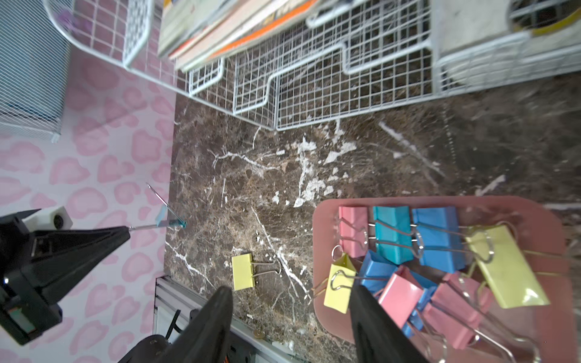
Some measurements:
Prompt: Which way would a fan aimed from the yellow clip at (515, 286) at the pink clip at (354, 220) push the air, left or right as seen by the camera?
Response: Left.

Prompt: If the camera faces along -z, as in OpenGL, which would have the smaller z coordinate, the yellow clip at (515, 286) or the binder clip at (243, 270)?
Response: The binder clip.

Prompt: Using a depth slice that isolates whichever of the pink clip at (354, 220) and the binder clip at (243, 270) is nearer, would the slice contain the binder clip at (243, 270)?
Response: No.

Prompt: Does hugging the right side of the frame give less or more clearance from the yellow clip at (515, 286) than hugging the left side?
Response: Less.

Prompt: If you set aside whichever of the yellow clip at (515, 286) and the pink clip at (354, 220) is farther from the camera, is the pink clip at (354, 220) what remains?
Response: No.

